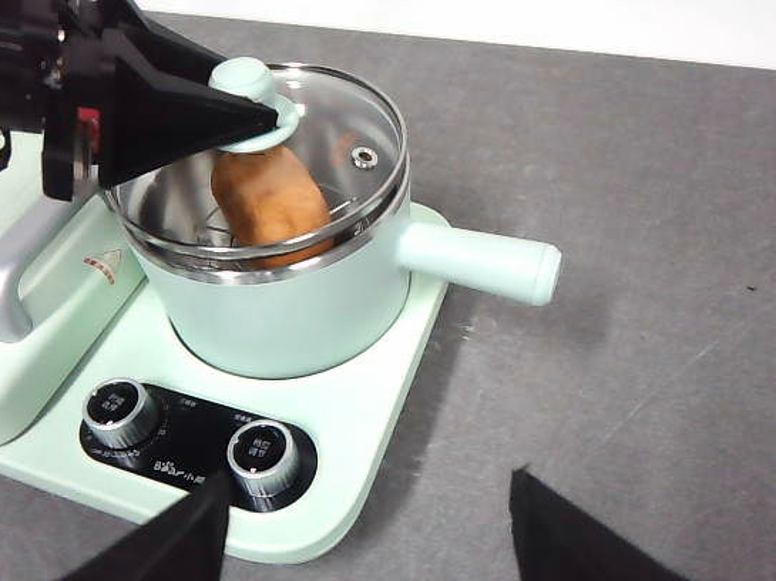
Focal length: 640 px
Assuming the lens faces south, is the side handle west or east of the lid?
Answer: west
In the camera's view, should the gripper head right or left to get from the lid to the side handle?
Answer: right
